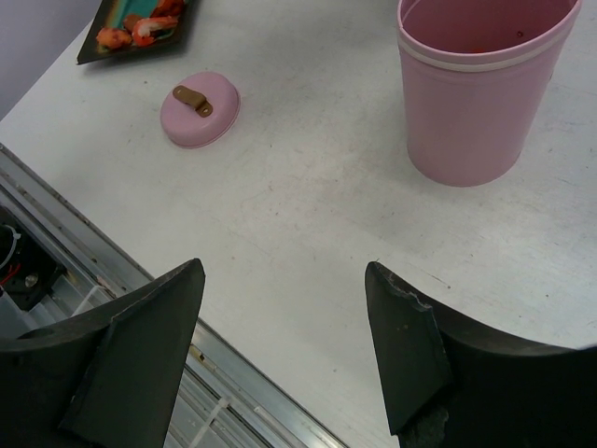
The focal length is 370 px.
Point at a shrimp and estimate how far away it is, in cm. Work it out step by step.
Position in the image: (150, 25)
Endpoints: (133, 40), (165, 17)
Span in the image = √((165 - 133)² + (40 - 17)²) = 39 px
Physical span ≈ 6.1 cm
Depth = focal length × physical span / span in the image = 370 × 6.1 / 39 = 57.9 cm
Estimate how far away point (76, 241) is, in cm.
47.9
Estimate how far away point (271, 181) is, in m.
0.412
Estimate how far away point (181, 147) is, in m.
0.476
